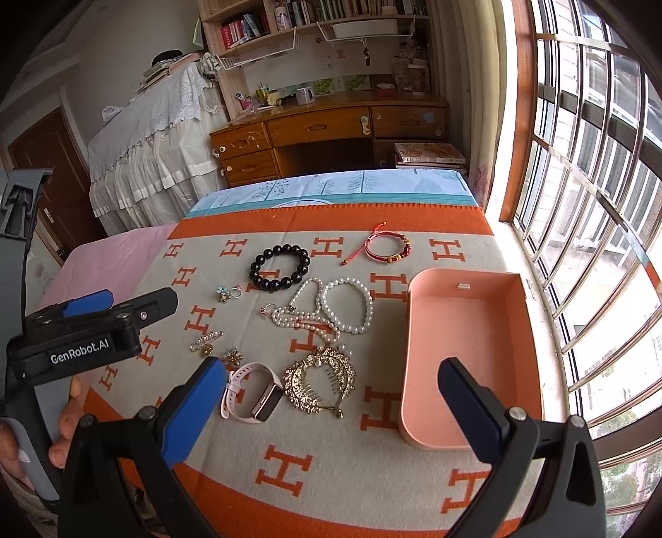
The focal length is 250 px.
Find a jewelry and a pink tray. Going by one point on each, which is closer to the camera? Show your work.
Jewelry: pixel (260, 282), depth ≈ 33.7 cm
Pink tray: pixel (479, 324), depth ≈ 24.5 cm
Compare the depths: 24.5 < 33.7
Closer to the camera: pink tray
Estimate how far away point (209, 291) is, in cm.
36.2
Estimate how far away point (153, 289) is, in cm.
39.5
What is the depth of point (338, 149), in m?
1.168
